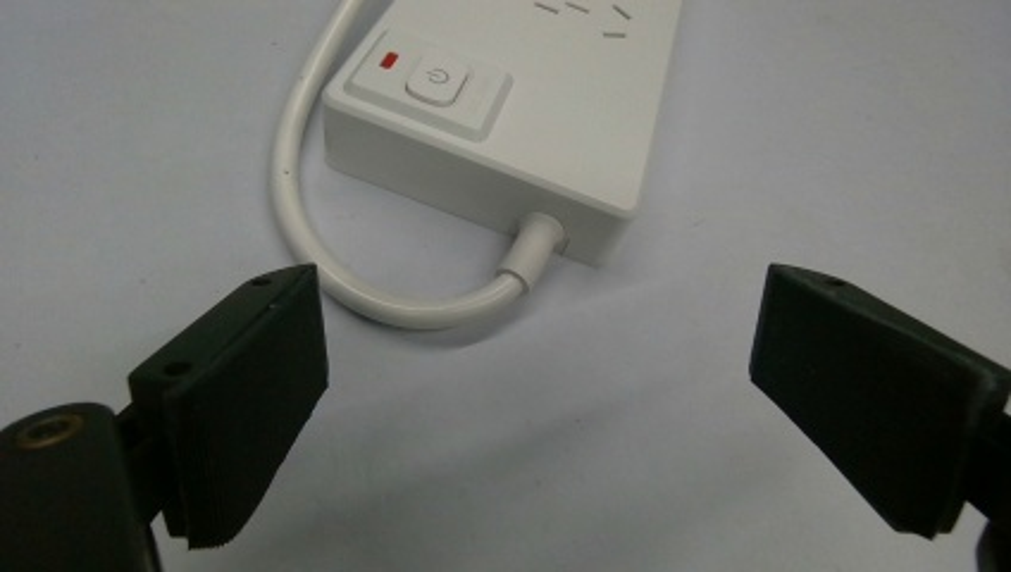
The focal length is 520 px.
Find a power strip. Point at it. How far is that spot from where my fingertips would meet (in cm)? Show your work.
Where the fingertips would meet: pixel (551, 295), depth ≈ 11.2 cm
Power strip: pixel (492, 94), depth ≈ 14.0 cm
Forward = object depth - fingertip depth = 14.0 - 11.2 = 2.8 cm
Right of the fingertips ≈ -1.3 cm
Down from the fingertips ≈ -5.4 cm
Total distance = √(forward² + right² + down²) = √(2.8² + (-1.3)² + (-5.4)²) = 6.2 cm
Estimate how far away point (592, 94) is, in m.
0.150
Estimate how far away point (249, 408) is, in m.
0.073
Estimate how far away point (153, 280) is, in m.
0.124
